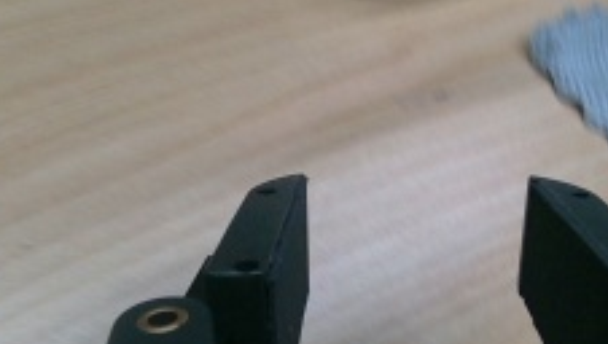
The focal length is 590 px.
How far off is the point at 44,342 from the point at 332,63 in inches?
4.42

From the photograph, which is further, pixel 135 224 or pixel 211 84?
pixel 211 84

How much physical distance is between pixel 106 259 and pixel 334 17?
0.112 metres

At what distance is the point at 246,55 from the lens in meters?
0.182

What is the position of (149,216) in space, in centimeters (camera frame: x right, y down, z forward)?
(-3.7, 1.1, 14.4)

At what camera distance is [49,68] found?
0.546ft

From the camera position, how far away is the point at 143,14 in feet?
0.606

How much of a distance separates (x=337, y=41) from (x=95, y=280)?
0.351ft

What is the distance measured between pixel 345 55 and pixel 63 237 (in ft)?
0.334

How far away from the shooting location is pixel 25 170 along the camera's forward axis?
146 millimetres

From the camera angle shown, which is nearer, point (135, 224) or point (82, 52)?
point (135, 224)

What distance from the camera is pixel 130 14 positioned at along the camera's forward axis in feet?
0.602

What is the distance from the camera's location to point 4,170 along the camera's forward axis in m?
0.145

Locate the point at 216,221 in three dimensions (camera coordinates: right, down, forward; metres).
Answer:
(-0.021, 0.013, 0.149)

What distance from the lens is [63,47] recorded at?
0.572 ft

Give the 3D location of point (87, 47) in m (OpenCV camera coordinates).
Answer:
(-0.062, -0.036, 0.176)

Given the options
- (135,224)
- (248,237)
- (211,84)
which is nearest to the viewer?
(248,237)

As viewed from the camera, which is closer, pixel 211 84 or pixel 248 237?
pixel 248 237

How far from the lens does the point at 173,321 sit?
0.071 metres

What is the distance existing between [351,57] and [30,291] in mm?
115

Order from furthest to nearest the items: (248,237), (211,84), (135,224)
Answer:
(211,84)
(135,224)
(248,237)

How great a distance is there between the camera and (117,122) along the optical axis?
0.162m

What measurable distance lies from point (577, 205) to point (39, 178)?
120 millimetres
